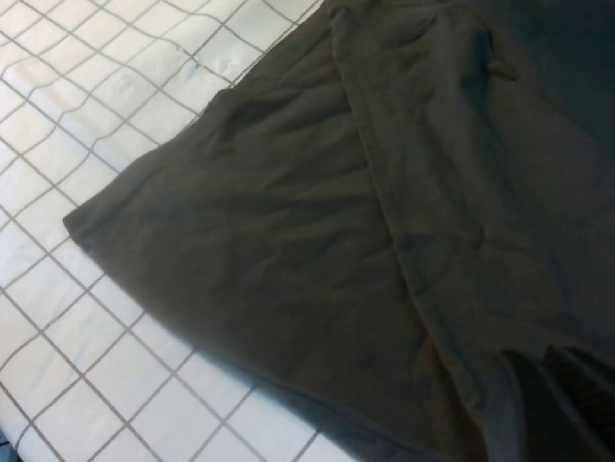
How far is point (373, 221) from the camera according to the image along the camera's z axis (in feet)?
1.298

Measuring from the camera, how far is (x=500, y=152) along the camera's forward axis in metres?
0.397

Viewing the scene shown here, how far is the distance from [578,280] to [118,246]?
31.6cm

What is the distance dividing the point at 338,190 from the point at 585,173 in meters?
0.164

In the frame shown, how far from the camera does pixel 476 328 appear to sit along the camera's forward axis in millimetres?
342

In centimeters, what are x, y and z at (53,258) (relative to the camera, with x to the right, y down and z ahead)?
(-19.1, 2.1, 44.5)

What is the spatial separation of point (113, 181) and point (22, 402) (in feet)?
0.582

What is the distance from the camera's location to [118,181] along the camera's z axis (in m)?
0.471

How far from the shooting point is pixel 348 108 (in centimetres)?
44.8

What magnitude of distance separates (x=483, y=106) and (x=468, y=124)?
0.067 ft

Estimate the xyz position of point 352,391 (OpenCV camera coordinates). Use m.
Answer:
(0.027, 0.095, 0.341)

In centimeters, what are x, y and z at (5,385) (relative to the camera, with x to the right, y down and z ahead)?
(-20.4, 10.4, 39.8)

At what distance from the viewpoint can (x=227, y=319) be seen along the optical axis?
0.384 m

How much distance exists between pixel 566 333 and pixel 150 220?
0.972 ft

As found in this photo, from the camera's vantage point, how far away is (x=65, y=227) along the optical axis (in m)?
0.459

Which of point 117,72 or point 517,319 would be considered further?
point 117,72

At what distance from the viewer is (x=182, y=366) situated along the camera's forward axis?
1.231 feet

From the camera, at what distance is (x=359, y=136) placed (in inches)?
16.99

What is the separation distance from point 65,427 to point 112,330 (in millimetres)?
67

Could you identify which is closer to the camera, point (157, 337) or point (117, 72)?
point (157, 337)
